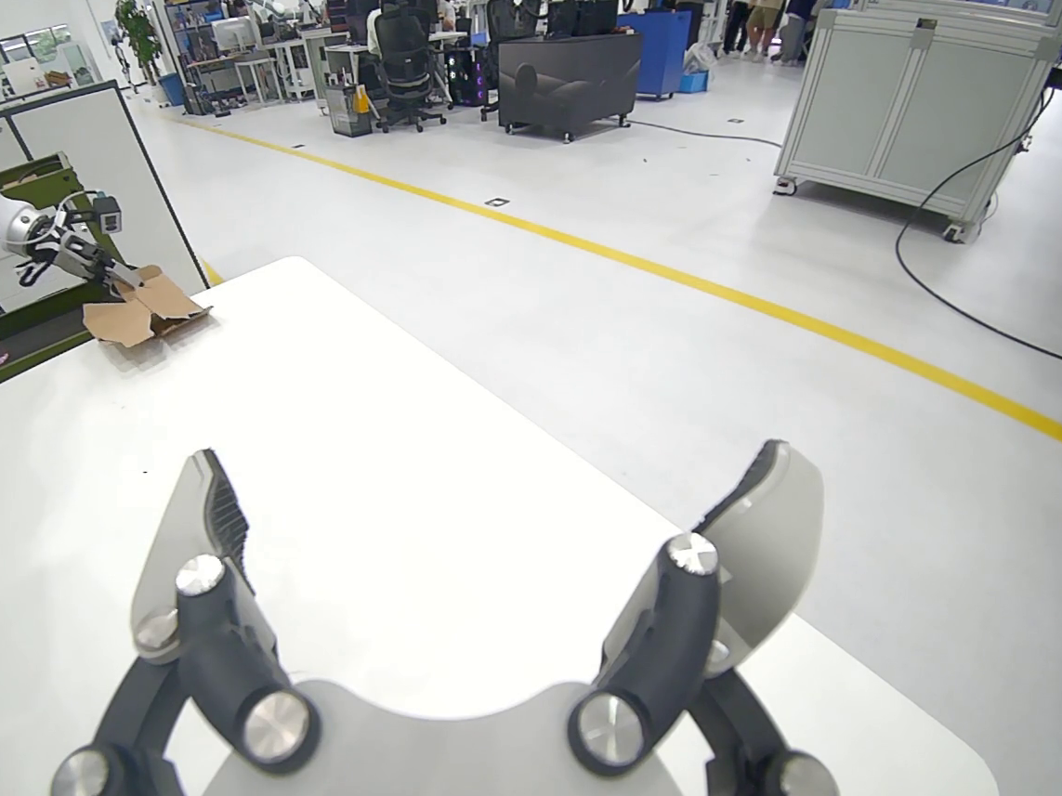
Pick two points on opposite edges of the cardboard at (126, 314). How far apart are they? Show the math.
Real size ≈ 13.1 cm
Opposite edges: (92, 333), (179, 287)
Size in pixels = √((179 − 92)² + (333 − 287)²) = 98 px
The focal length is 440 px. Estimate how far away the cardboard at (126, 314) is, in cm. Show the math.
Depth = focal length × real size / size in pixels = 440 × 13.1 / 98 = 58.8 cm
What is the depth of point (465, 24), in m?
2.82
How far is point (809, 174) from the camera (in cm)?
230.5
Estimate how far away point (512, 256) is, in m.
2.00
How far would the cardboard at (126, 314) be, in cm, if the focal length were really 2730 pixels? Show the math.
Depth = focal length × real size / size in pixels = 2730 × 13.1 / 98 = 364.9 cm
